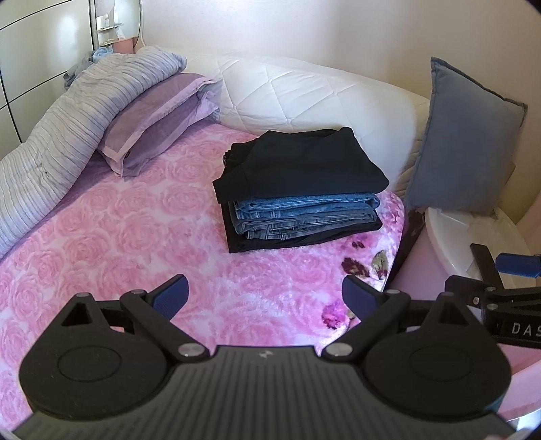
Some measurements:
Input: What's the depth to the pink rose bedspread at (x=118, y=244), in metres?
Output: Approximately 0.538 metres.
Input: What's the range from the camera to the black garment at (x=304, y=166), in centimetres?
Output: Close to 48.8 centimetres.
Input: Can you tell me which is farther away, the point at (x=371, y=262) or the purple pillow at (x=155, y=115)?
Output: The purple pillow at (x=155, y=115), it's more distant.
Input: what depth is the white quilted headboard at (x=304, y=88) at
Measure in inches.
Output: Maybe 27.1 inches.
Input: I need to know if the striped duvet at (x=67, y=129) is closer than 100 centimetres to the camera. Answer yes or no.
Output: Yes
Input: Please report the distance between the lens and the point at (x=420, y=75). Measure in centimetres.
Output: About 61.6 centimetres.
